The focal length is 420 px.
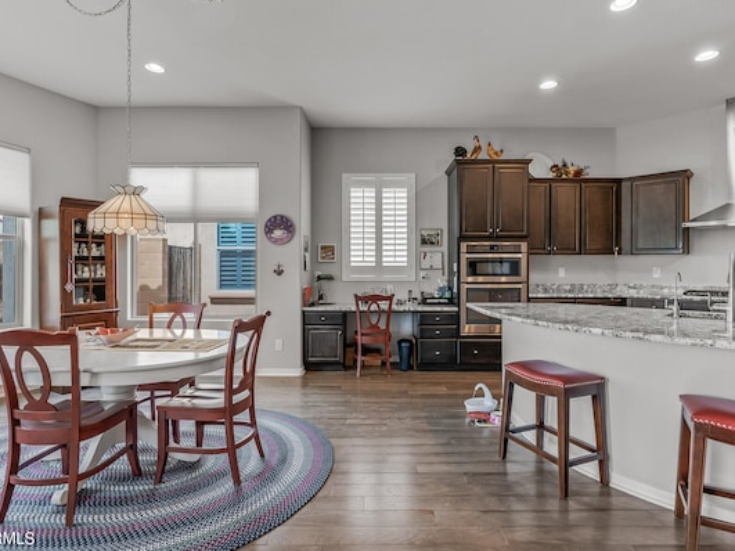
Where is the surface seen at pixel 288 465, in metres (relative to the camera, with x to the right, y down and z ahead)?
(-0.50, 1.21, 2.71)

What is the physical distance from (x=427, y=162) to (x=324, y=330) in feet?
8.69

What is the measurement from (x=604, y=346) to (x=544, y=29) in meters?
2.45

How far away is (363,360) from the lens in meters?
5.02

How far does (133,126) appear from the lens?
4.95 metres

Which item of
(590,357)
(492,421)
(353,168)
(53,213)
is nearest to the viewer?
(590,357)

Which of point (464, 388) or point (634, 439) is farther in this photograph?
point (464, 388)

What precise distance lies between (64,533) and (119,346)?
3.29ft

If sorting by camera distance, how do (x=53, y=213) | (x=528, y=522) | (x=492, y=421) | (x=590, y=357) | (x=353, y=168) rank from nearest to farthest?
(x=528, y=522)
(x=590, y=357)
(x=492, y=421)
(x=53, y=213)
(x=353, y=168)

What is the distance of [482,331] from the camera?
5.06 m

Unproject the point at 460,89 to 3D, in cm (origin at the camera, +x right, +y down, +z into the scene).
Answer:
(97, -195, 433)

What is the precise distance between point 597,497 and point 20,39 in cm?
529

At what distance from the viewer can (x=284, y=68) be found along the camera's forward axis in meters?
3.89

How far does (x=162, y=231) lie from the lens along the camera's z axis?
2884 mm

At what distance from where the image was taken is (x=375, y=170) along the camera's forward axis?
571cm

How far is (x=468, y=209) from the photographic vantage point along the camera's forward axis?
16.6 feet

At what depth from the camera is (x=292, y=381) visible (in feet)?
15.4

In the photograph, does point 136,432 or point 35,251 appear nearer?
point 136,432

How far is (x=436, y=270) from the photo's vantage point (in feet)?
18.8

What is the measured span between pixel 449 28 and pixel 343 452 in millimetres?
3233

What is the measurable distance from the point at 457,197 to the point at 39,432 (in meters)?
4.41

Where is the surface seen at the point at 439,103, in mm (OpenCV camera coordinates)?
(824, -1962, 4721)

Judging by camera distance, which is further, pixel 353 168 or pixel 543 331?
pixel 353 168
